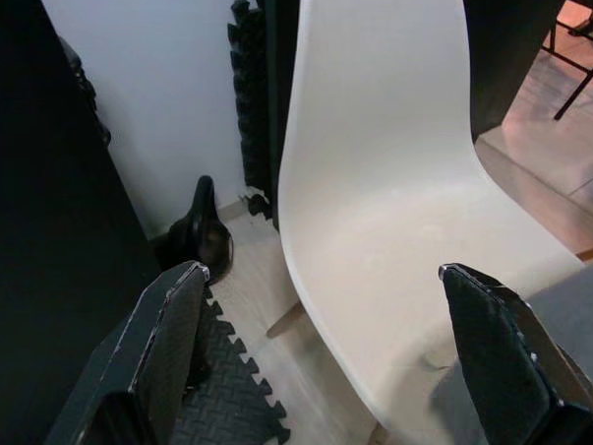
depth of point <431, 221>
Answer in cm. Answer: 61.9 centimetres
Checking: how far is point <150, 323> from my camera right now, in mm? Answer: 78 millimetres
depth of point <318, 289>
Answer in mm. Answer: 531 millimetres
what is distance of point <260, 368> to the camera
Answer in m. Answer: 0.862 metres
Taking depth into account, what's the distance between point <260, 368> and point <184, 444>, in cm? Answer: 20.1 centimetres
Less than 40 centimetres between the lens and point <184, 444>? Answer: No
